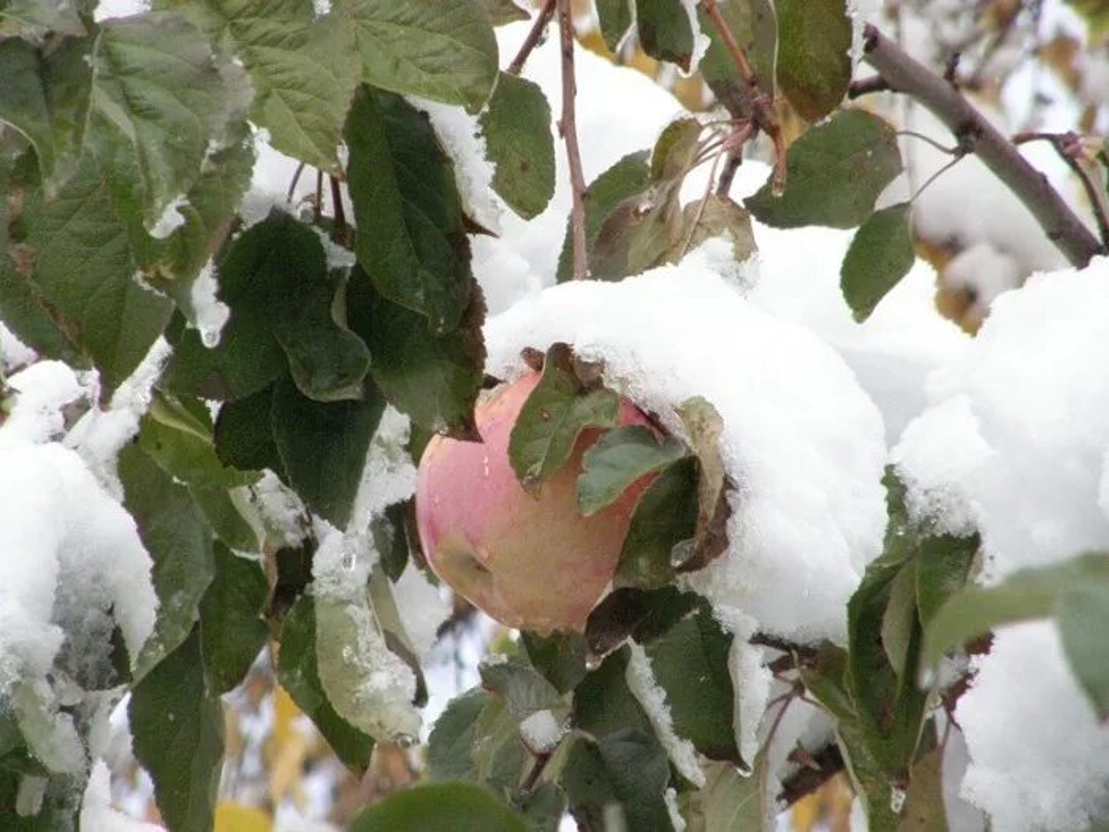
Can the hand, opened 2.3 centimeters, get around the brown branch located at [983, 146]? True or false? True.
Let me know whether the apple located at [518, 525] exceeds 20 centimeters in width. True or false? False.
